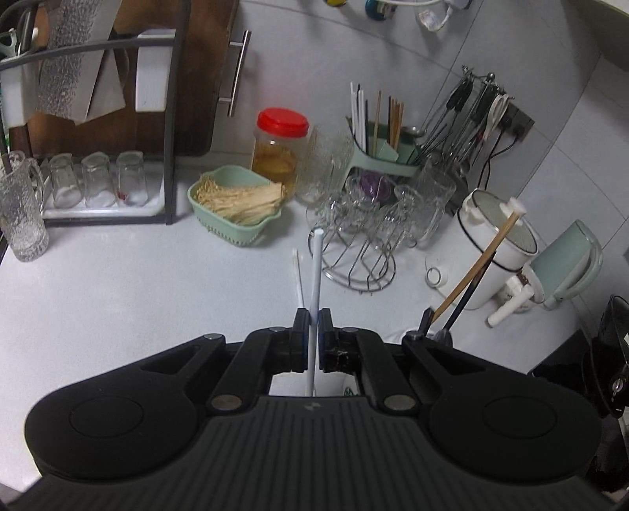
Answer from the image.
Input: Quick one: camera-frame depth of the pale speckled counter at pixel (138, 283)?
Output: 13.9 inches
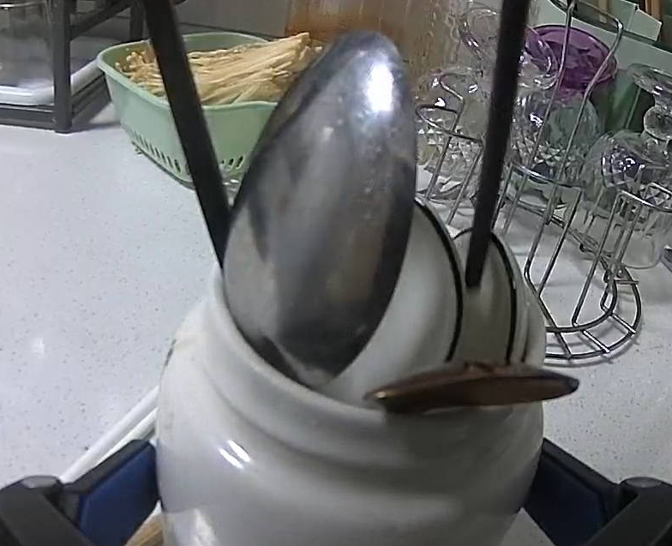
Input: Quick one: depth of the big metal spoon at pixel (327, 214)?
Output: 3.2 inches
